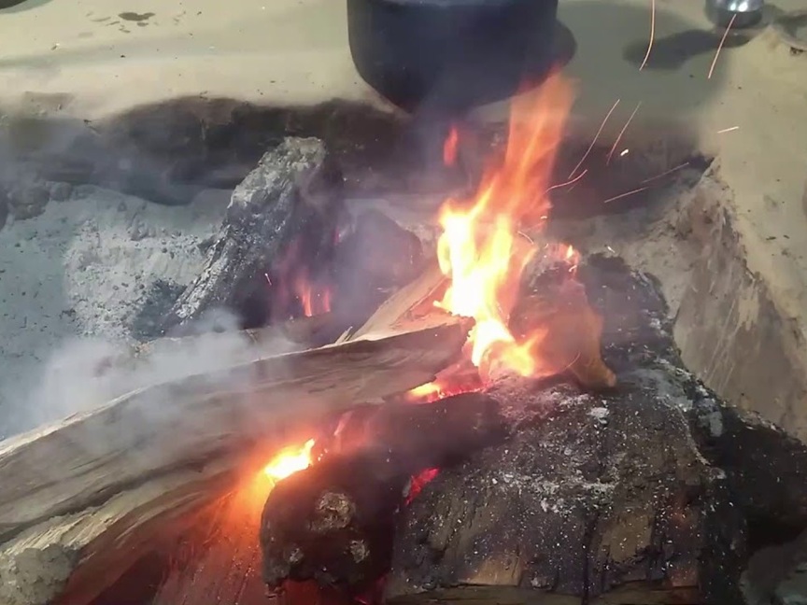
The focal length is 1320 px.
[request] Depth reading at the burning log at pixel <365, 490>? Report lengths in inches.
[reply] roughly 39.7 in
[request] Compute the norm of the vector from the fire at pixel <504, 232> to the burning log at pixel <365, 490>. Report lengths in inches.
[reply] roughly 14.4 in
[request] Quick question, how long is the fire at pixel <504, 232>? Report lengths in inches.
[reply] roughly 11.6 in
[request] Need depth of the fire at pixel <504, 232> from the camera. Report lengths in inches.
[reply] roughly 50.4 in
